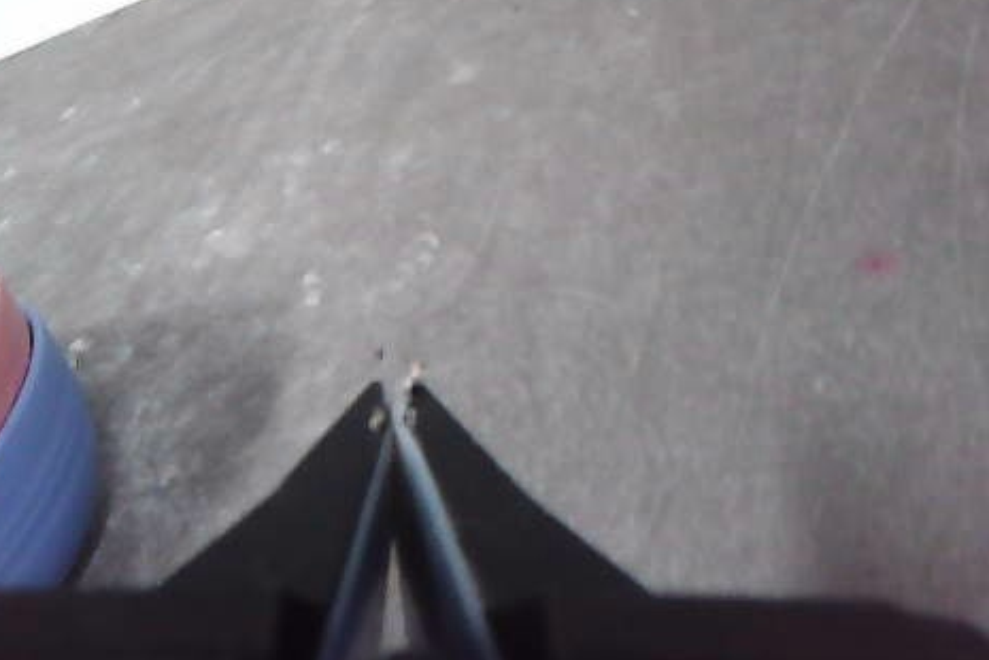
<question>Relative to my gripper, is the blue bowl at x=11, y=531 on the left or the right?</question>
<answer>left</answer>
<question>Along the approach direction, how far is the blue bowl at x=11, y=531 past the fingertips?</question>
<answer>about 4.1 in</answer>
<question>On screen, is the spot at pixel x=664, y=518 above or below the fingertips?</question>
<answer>below</answer>
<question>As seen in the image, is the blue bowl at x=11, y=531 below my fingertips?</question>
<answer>yes</answer>
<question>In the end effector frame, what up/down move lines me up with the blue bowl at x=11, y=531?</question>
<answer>down by 4.2 in</answer>
